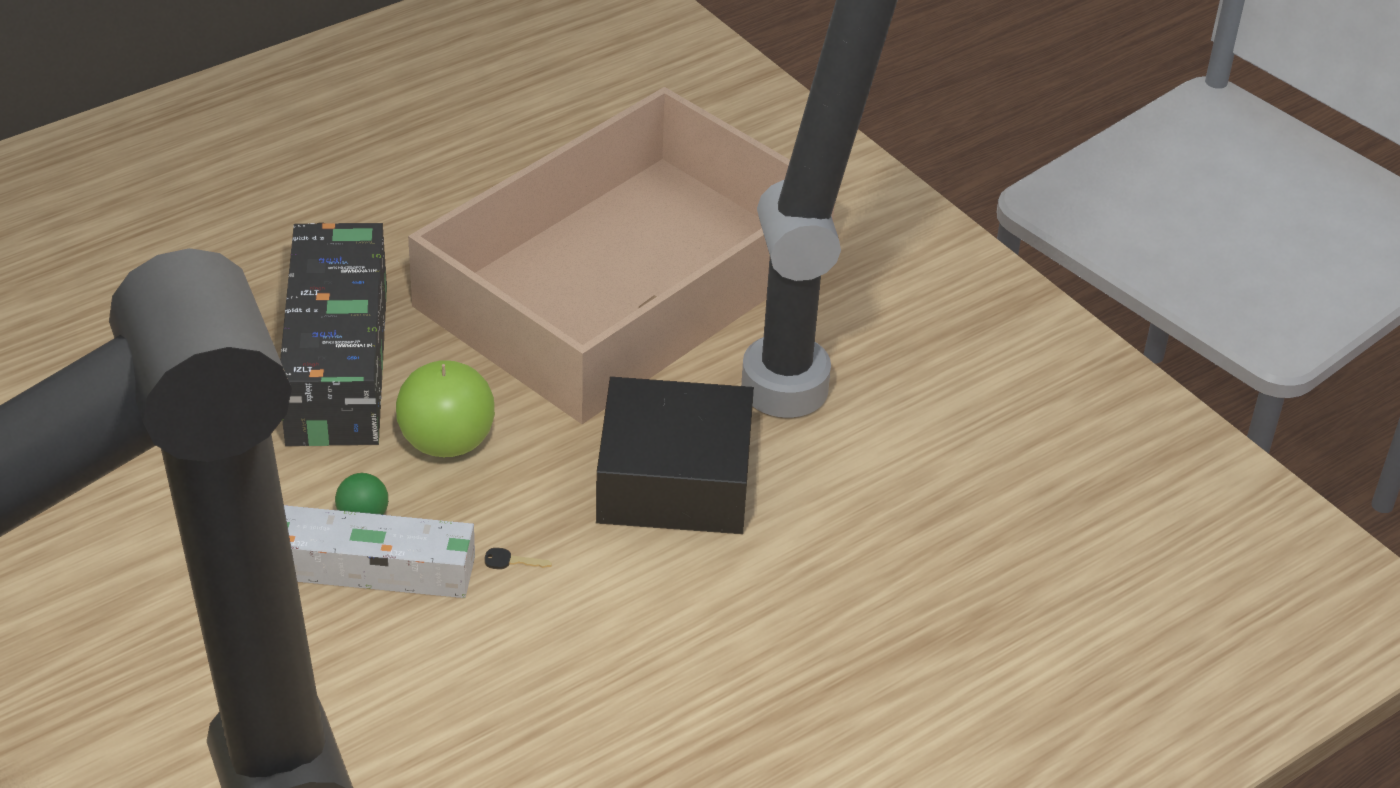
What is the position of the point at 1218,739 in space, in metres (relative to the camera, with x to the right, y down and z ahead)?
(0.363, 0.242, 1.632)

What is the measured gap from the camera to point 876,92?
3.663m

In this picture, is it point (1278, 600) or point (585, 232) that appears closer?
point (1278, 600)

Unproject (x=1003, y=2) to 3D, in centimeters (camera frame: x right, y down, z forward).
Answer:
(50.3, -64.9, 386.6)

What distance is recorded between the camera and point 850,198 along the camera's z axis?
2069 mm

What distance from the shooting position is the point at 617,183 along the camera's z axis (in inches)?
81.18

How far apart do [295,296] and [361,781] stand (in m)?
0.436

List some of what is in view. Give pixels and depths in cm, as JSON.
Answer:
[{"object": "box", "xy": [381, 551], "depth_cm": 168.4}]

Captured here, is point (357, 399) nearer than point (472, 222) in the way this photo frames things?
Yes

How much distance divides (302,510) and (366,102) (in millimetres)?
561

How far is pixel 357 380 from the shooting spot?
1.769 m

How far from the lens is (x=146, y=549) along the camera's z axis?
67.93 inches

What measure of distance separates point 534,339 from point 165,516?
31.3cm

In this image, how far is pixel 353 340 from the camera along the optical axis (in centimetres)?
180.1

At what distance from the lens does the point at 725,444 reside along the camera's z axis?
1751 millimetres

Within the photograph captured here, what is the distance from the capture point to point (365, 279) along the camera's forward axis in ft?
6.086

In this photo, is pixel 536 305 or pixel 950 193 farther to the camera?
pixel 950 193

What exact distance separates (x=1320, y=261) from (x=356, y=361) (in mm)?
1313
